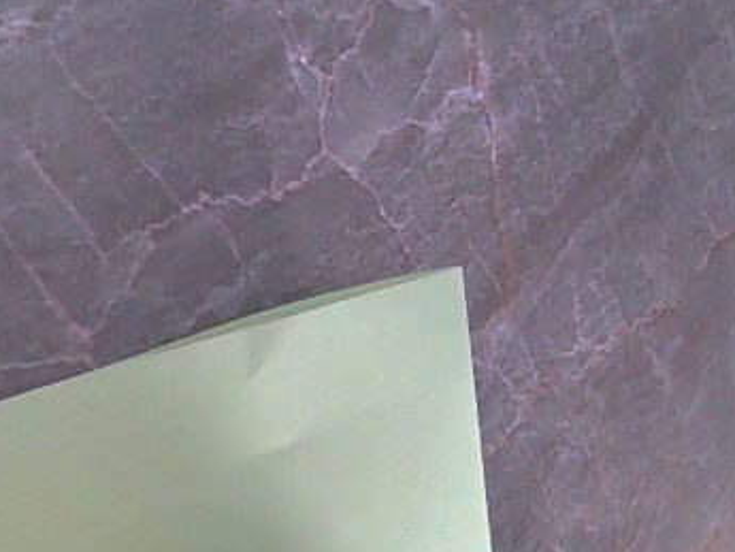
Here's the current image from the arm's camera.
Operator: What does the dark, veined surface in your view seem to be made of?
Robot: It seems to be made of stone, or something patterned to look like marble.
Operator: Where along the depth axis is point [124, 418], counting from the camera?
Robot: 8.4 cm.
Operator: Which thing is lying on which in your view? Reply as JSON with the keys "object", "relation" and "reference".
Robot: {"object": "pale green sheet", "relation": "on", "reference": "dark veined surface"}
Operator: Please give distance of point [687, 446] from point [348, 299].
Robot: 10.2 cm.
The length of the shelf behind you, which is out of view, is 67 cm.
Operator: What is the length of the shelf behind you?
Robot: 67 cm
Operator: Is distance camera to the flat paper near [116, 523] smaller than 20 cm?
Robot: Yep.
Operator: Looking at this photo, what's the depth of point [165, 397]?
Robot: 8.8 cm.
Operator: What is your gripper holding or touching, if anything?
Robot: No gripper is visible in the photo, so I can't see it holding or touching anything.
